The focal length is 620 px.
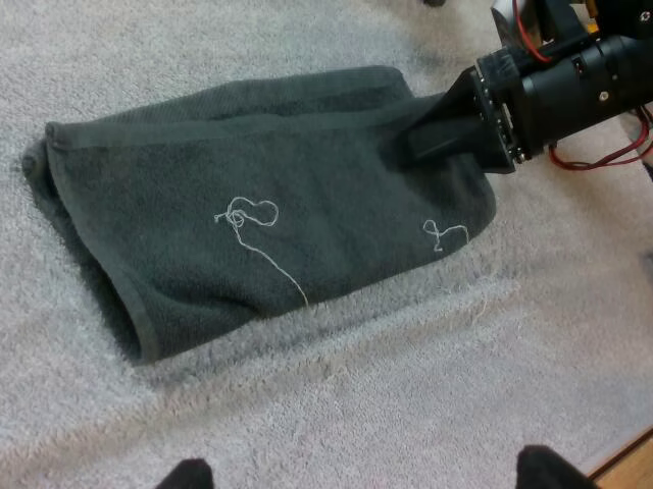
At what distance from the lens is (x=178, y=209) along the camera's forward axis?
1.003ft

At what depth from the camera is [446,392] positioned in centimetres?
36.5

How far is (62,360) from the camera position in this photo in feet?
0.850

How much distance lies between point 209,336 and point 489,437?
0.597 ft

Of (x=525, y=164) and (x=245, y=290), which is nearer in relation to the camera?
(x=245, y=290)

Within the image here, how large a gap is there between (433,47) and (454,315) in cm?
22.0

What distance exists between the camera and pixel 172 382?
0.921 feet

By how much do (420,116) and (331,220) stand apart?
0.111 m

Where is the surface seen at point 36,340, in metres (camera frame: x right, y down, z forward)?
(-0.124, 0.035, 0.256)

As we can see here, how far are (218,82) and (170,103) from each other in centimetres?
3.8

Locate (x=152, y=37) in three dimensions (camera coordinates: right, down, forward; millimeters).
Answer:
(-102, -119, 341)

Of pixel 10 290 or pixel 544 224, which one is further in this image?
pixel 544 224

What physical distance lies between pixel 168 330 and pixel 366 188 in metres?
0.157

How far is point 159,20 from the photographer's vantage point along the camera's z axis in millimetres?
347

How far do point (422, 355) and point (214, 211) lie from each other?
14.8 centimetres

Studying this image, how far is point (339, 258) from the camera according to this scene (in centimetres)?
35.3

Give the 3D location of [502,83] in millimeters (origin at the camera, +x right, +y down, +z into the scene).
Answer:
(90, -95, 346)

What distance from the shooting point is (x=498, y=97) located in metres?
0.350

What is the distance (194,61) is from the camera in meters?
0.351

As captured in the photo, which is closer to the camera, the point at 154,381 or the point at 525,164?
the point at 154,381

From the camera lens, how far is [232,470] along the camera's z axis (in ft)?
0.921
